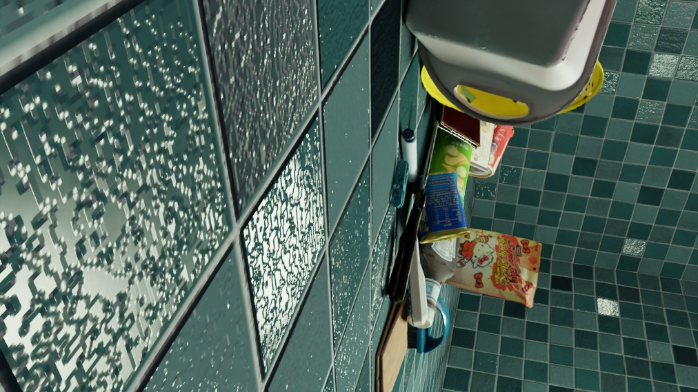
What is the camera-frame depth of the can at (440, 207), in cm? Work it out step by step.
Edges: (443, 173), (443, 239)
True span across the view ≈ 8.9 cm
Span in the image = 239 - 173 = 66 px
Focal length ≈ 630 px
Depth = focal length × true span / span in the image = 630 × 8.9 / 66 = 85.0 cm
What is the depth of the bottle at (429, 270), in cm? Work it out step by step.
Edges: (437, 241), (421, 328)
True span across the view ≈ 13.2 cm
Span in the image = √((437 - 421)² + (328 - 241)²) = 88 px
Depth = focal length × true span / span in the image = 630 × 13.2 / 88 = 94.5 cm
